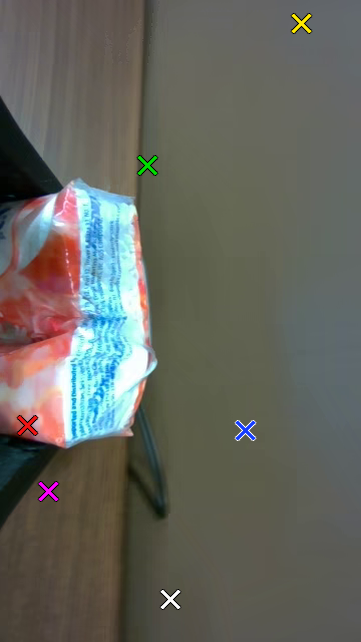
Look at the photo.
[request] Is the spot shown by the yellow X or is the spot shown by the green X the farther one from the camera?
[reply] The spot shown by the green X
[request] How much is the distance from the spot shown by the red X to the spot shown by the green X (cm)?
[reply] 36.4 centimetres
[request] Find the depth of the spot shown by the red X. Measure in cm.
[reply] 6.8 centimetres
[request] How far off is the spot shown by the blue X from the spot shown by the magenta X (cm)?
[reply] 13.9 centimetres
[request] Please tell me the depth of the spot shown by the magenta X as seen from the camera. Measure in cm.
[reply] 21.9 centimetres
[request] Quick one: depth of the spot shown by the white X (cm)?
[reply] 22.4 centimetres
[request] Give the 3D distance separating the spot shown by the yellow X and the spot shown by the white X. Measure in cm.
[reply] 43.8 centimetres
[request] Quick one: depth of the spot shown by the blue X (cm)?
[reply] 21.4 centimetres
